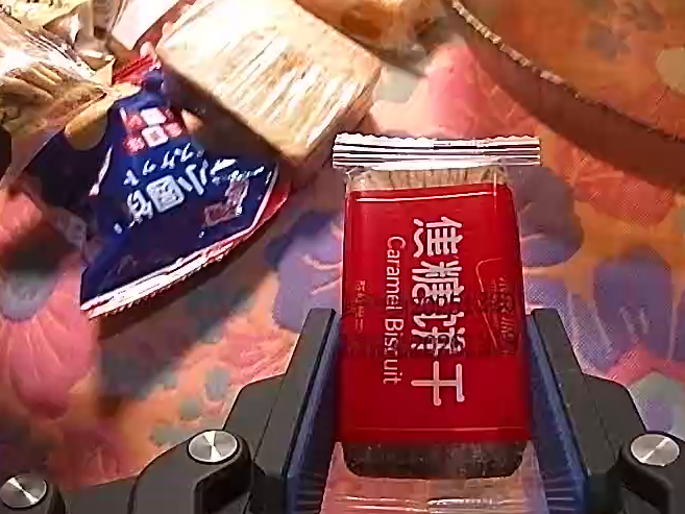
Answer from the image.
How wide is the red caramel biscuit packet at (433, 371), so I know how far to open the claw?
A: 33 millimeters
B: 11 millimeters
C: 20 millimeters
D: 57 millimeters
A: 33 millimeters
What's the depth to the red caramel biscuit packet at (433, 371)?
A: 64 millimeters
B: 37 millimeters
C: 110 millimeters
C: 110 millimeters
